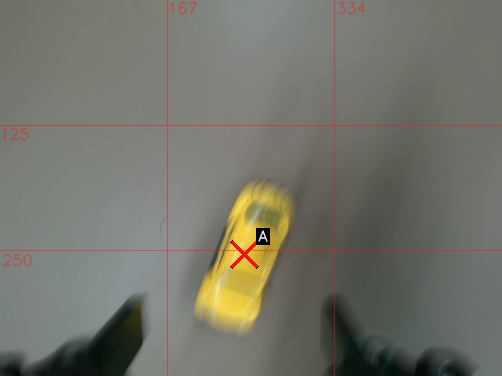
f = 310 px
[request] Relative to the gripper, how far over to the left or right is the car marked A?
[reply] 4 millimeters right.
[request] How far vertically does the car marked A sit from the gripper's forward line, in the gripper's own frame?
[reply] 12 millimeters up.
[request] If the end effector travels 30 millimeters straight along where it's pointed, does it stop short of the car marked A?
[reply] Yep.
